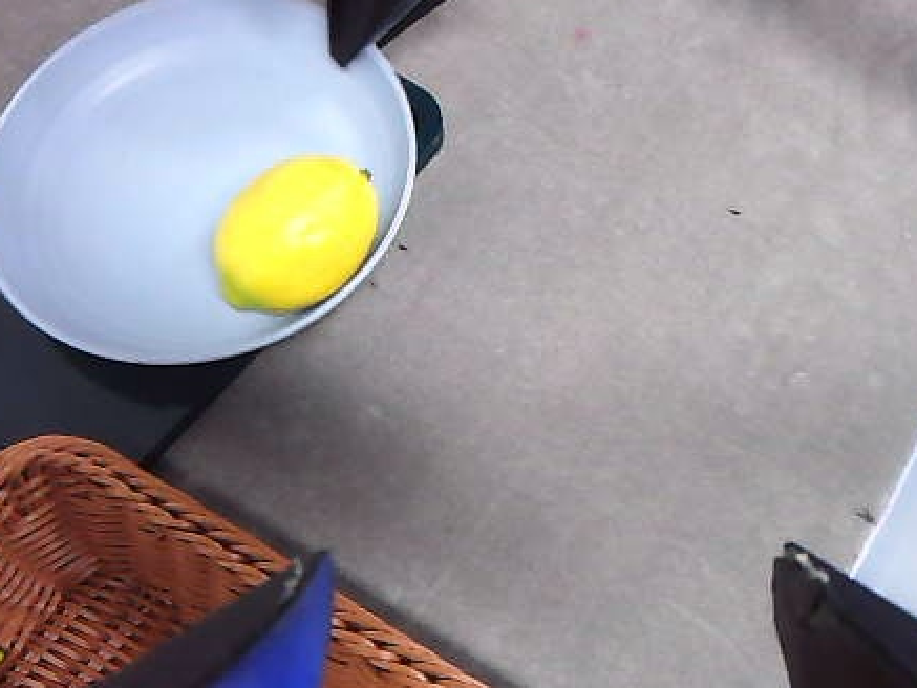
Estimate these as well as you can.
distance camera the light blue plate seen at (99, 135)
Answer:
Roughly 47.9 cm.
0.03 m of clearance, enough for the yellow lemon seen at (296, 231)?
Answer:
No.
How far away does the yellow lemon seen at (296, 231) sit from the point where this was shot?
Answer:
Roughly 40.6 cm.
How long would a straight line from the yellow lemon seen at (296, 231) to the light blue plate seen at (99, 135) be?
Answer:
Roughly 15.1 cm.
